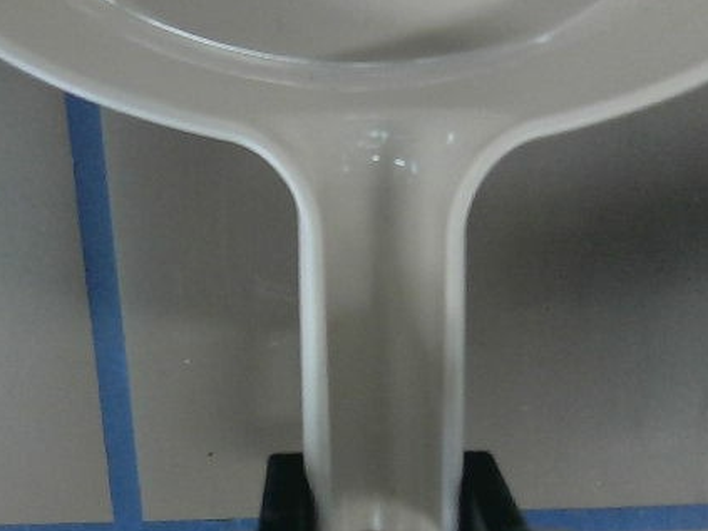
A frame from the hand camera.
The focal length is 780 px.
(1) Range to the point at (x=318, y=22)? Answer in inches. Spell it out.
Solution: seven inches
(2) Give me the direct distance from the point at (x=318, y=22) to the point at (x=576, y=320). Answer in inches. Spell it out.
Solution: five inches
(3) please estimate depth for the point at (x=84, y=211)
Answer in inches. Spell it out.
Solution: nine inches
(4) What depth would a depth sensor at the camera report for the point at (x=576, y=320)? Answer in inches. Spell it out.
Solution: ten inches
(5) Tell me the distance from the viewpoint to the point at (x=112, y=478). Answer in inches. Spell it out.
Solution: ten inches
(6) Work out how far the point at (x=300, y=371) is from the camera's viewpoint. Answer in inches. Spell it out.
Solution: ten inches
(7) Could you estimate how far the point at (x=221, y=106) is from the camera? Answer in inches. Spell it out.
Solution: six inches
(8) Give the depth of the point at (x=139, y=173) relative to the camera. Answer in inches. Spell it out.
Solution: nine inches
